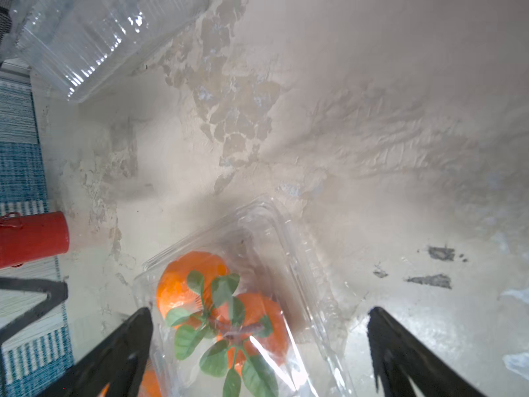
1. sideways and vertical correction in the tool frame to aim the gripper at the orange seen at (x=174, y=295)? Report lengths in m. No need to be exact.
To center the orange seen at (x=174, y=295) on the tool axis, the gripper moves 0.07 m left and 0.05 m down.
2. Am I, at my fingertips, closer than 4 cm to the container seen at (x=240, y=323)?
no
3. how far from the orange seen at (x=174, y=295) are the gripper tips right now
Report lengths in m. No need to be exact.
About 0.11 m from the orange seen at (x=174, y=295).
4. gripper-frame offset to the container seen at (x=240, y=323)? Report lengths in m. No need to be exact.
Shift 0.02 m left, 0.07 m down and 0.05 m forward.
